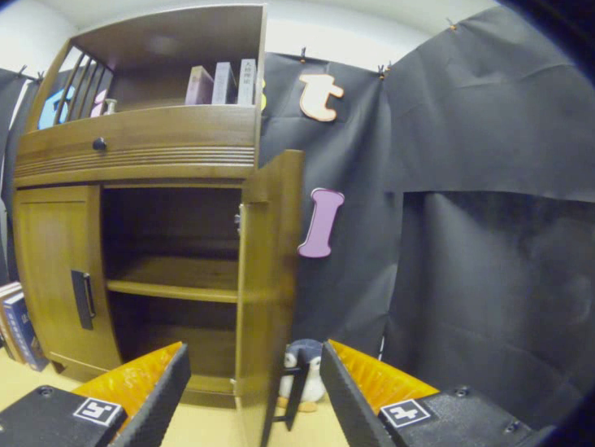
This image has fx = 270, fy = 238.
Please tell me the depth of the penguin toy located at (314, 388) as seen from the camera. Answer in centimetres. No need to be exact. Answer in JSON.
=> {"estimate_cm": 53}
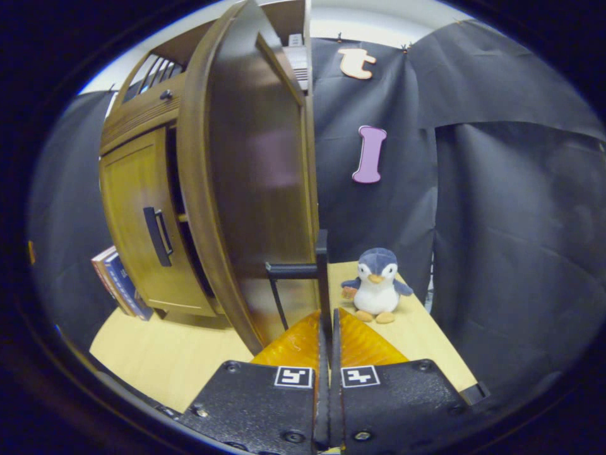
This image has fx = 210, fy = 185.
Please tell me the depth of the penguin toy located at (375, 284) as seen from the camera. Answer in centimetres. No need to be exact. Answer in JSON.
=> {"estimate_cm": 46}
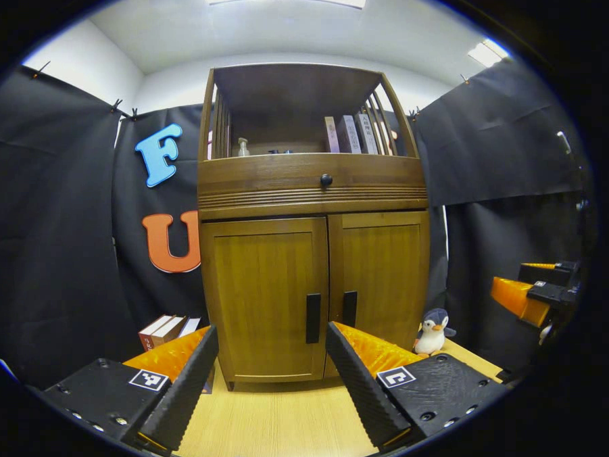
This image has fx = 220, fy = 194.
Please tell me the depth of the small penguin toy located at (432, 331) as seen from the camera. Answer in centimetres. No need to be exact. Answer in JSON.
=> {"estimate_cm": 53}
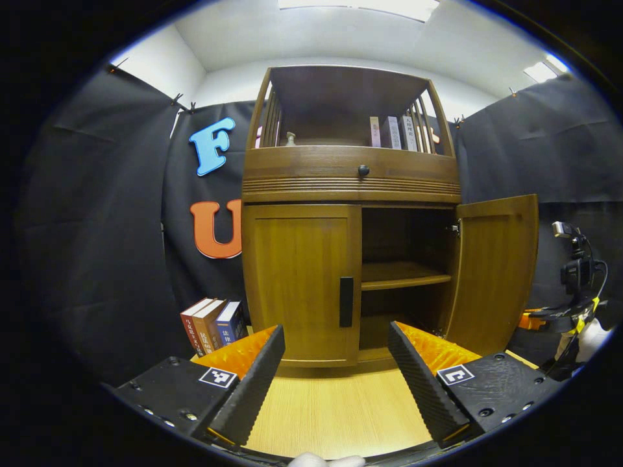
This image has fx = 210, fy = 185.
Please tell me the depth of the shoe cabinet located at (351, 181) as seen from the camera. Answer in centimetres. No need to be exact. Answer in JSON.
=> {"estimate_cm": 43}
